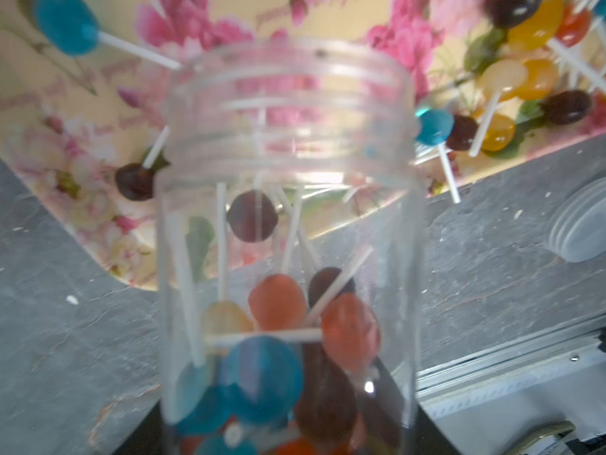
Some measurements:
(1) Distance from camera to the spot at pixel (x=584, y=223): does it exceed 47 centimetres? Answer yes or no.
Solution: No.
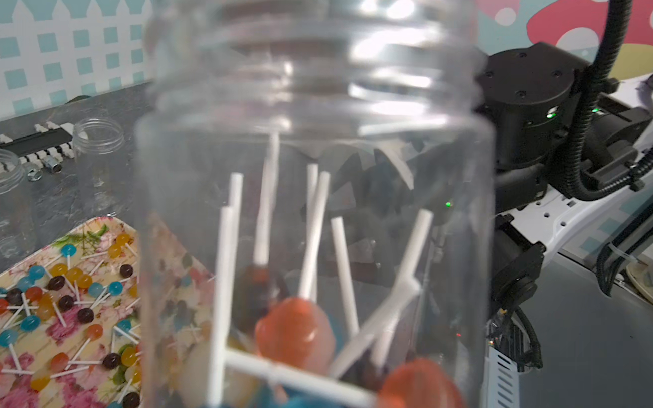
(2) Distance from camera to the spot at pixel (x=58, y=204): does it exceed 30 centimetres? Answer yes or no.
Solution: Yes.
